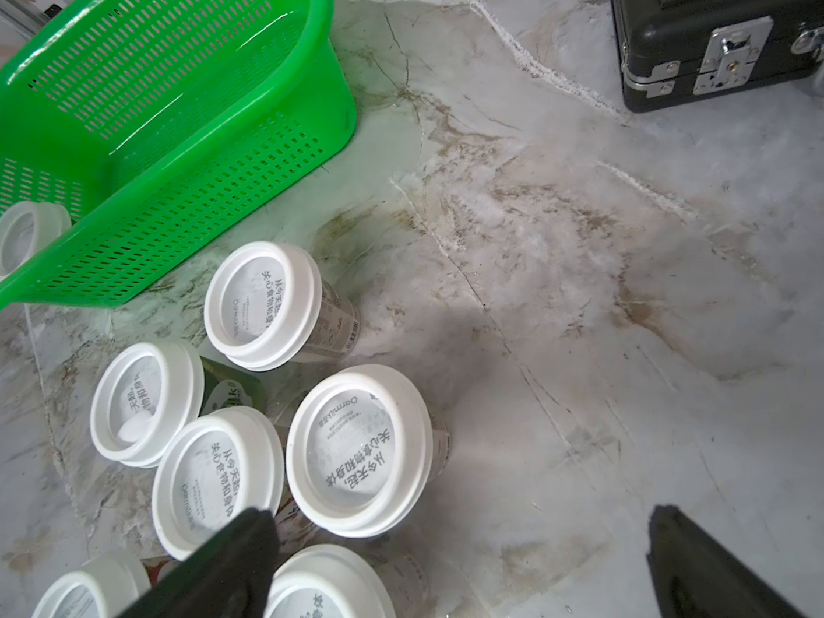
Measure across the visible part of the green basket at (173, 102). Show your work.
Real size ≈ 24.9 cm
Edges: (49, 24), (204, 243)
Size in the image = √((204 - 49)² + (243 - 24)²) = 268 px
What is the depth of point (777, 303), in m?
0.21
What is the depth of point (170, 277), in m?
0.36
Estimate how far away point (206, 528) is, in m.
0.20
